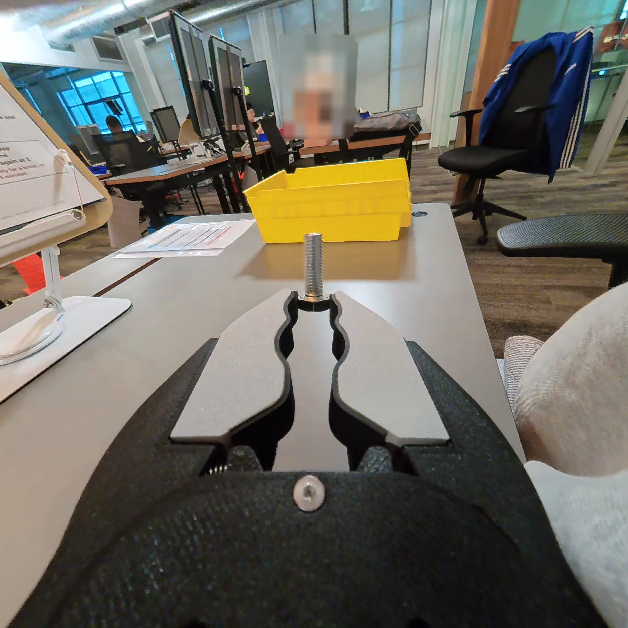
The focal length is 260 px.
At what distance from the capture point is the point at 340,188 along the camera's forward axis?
429 millimetres

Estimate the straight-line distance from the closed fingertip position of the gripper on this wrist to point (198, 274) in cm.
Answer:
39.4

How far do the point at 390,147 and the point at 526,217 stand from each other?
1.569 meters

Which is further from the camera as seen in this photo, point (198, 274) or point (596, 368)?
point (198, 274)

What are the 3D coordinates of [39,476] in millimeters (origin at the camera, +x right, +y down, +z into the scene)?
(-217, 128, 208)

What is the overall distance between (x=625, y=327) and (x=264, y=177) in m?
4.486

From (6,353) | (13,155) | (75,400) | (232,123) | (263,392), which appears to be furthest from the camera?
(232,123)

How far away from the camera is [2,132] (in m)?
0.292

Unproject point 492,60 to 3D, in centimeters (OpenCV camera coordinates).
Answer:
(132.8, -188.5, 195.7)

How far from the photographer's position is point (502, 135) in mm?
1914

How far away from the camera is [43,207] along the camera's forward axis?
30.2 cm

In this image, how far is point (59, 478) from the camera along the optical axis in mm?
205

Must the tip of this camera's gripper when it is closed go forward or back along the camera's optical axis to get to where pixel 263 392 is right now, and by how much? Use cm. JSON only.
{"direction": "back", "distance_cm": 7.0}

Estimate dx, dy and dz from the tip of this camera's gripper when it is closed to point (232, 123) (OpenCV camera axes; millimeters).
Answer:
(-387, -898, 1109)

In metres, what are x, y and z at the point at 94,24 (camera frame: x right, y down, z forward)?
(-3.865, -5.096, 4.636)

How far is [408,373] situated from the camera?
8.0cm

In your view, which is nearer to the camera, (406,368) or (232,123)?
(406,368)

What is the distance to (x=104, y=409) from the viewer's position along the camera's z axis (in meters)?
0.253

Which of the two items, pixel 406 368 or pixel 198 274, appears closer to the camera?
pixel 406 368

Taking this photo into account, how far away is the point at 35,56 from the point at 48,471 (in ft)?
27.393

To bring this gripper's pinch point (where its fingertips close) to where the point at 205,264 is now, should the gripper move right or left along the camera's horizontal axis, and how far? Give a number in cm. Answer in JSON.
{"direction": "left", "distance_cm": 20.6}

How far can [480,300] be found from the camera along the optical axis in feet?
4.802

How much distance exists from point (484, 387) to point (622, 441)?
7.8 cm

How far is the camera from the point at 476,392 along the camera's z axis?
21.5cm

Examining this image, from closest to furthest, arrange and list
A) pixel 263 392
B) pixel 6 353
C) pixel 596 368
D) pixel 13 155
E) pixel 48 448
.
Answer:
pixel 263 392, pixel 596 368, pixel 48 448, pixel 13 155, pixel 6 353

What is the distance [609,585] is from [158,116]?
4.060m

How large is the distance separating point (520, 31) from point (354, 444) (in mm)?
6355
